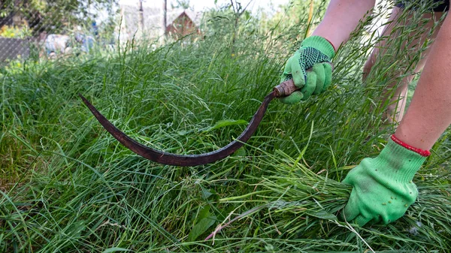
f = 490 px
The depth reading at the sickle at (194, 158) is 39.4 inches.
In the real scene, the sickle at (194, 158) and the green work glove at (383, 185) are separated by 15.1 inches, point to point.
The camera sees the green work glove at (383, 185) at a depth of 38.3 inches.
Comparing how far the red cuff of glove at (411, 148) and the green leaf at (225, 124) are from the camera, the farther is the green leaf.
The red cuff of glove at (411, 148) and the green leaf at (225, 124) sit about 16.7 inches from each other.
